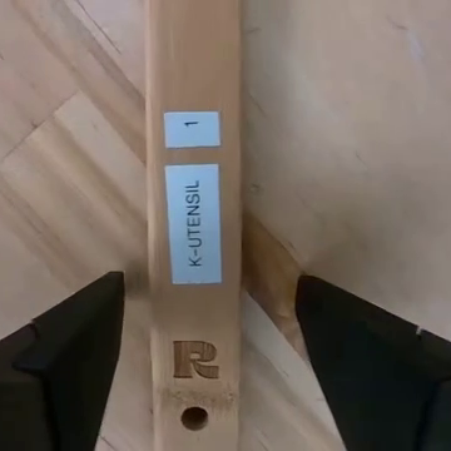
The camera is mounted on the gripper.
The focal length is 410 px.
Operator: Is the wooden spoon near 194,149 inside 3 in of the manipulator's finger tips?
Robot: Yep
